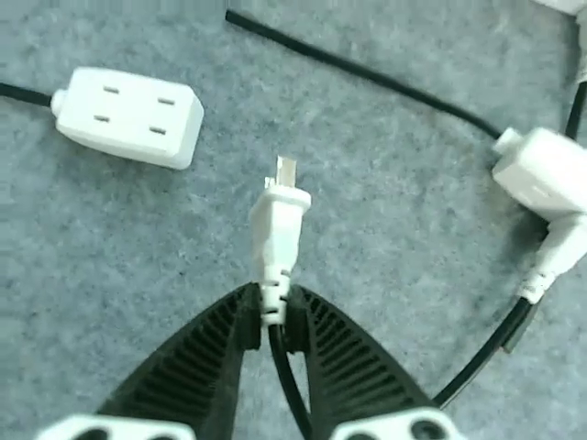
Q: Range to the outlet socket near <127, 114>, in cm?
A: 15.3 cm
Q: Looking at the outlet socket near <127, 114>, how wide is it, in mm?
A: 31 mm
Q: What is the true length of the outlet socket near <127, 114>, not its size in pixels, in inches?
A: 2.2 in
